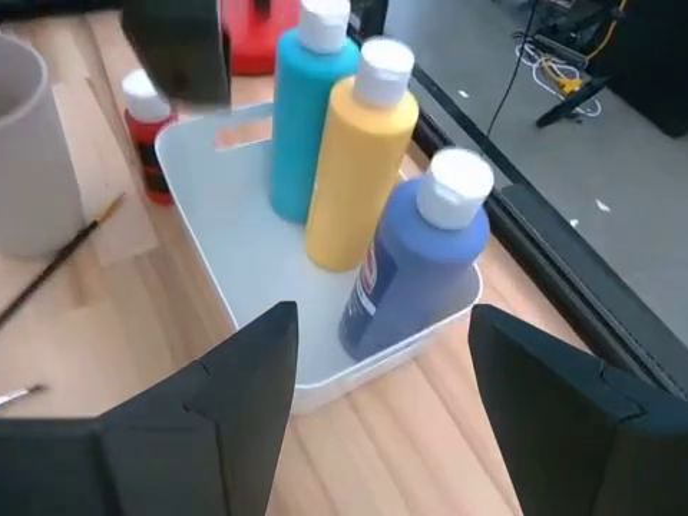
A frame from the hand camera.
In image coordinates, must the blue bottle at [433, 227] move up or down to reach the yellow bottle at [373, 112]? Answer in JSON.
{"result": "up"}
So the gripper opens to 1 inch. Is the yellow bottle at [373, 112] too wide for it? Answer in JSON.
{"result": true}
